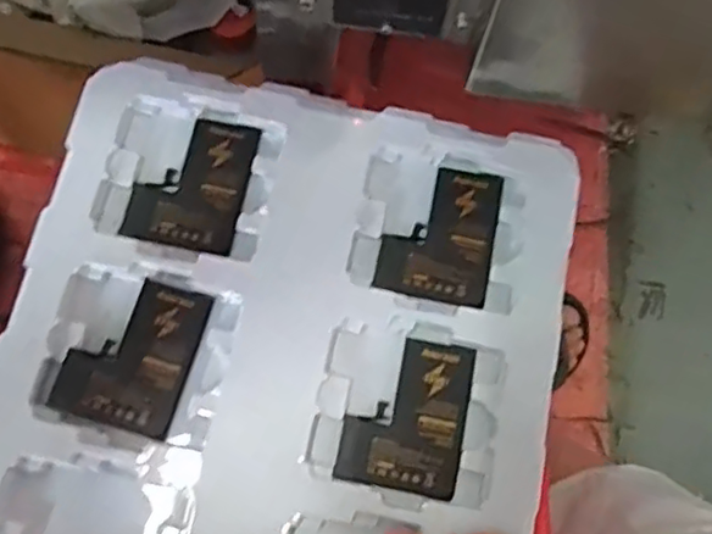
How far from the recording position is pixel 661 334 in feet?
3.267

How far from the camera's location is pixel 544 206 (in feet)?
1.355

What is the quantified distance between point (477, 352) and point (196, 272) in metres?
0.152

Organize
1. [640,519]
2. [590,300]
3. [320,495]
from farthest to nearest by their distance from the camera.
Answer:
[590,300]
[640,519]
[320,495]

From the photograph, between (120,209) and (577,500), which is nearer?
(120,209)

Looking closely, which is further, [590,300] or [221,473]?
[590,300]

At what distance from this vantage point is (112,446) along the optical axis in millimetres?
369

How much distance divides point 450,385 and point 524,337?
4.7 centimetres

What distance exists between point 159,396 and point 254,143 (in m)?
0.146

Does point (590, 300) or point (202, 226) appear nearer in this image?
point (202, 226)

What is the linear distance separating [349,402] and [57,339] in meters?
0.151

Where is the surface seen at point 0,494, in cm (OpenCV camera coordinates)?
(-16.9, 10.8, 35.6)

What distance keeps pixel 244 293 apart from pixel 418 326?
0.304 ft

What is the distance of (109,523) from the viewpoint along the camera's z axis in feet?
1.187

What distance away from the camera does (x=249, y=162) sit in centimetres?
41.3

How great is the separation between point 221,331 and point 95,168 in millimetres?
111

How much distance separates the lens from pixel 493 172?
419 mm

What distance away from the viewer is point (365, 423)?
1.247 ft

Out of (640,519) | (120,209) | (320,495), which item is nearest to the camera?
(320,495)

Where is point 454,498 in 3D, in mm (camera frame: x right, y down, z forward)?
(49, 115, 372)

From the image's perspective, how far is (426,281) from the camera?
40.1 cm

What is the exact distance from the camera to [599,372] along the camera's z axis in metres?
0.957

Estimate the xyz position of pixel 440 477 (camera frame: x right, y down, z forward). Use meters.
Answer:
(0.042, 0.104, 0.373)
